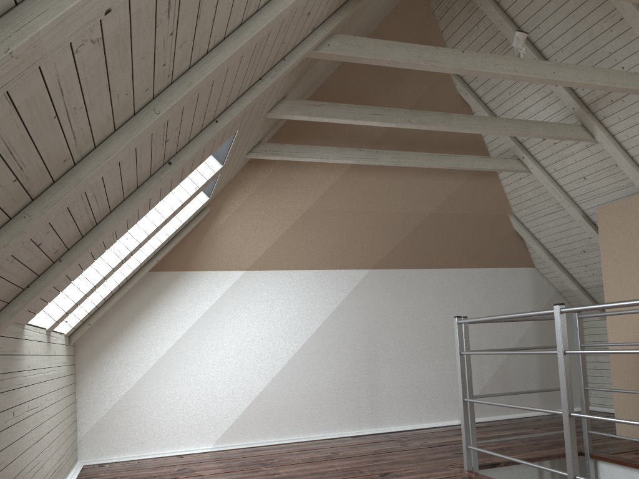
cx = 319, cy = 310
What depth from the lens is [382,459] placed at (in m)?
3.32

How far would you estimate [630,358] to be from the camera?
3.54 meters

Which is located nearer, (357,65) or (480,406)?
(357,65)

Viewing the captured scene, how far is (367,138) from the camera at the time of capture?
3800 millimetres

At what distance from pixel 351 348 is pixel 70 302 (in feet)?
7.24

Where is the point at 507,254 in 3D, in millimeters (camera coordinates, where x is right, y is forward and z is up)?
(1609, 4709, 486)

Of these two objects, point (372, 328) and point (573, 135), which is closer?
point (573, 135)

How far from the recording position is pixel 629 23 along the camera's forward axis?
2706 mm

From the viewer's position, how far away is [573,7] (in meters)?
2.87

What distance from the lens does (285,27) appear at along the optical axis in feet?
5.77

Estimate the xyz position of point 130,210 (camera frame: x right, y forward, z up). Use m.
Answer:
(-0.64, 1.86, 0.34)

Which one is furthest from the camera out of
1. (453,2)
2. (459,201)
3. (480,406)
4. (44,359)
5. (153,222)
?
(480,406)

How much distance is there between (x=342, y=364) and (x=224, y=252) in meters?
1.24

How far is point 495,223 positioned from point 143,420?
3.12 m

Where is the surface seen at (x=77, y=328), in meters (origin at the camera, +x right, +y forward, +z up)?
(-1.52, 3.45, -0.11)

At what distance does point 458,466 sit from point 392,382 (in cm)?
139

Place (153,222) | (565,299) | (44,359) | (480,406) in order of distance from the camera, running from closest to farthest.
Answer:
1. (44,359)
2. (153,222)
3. (480,406)
4. (565,299)

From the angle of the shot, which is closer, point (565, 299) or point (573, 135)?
point (573, 135)

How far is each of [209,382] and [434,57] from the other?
2.60 m

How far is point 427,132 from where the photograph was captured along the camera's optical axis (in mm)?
3903

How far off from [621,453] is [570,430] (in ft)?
3.98

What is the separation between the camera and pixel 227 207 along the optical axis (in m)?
3.79

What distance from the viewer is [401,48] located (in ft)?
7.57
